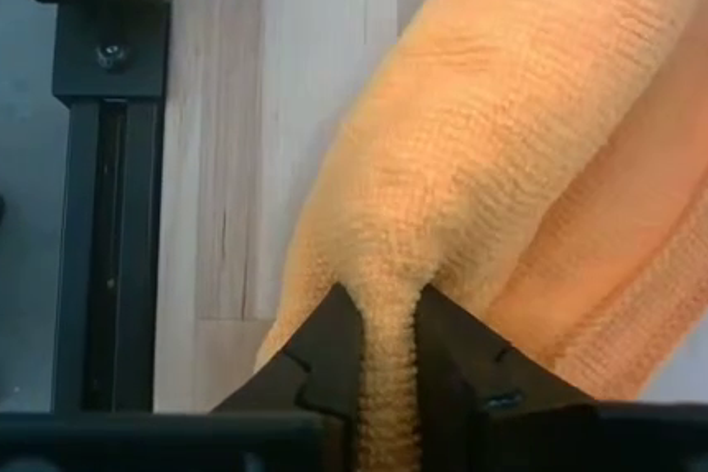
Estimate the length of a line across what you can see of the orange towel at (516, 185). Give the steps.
Real size ≈ 8.4 cm
Endpoints: (372, 79), (698, 320)
Size in the image = √((698 - 372)² + (320 - 79)²) = 405 px
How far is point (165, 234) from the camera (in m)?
0.104
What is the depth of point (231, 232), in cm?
10.5
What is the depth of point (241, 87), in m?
0.108
